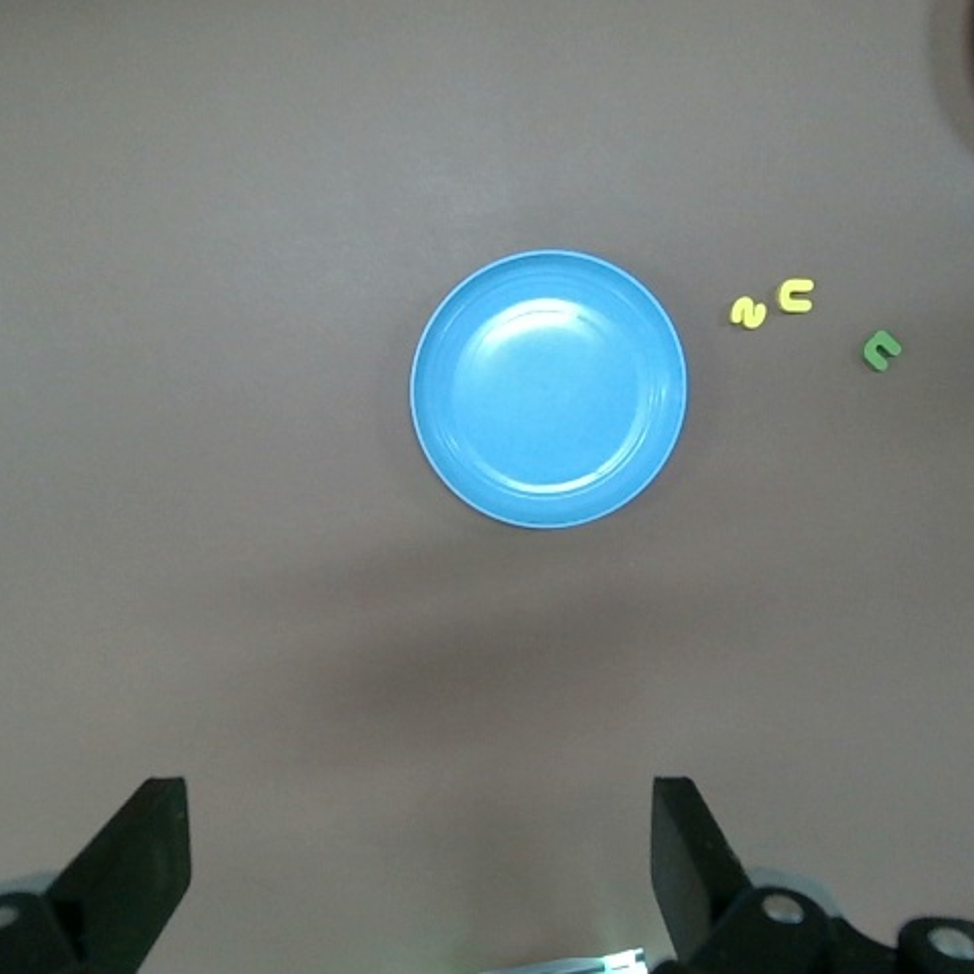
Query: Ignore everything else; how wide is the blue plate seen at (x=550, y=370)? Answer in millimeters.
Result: 199 mm
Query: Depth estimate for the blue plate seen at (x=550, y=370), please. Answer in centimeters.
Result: 57.9 cm
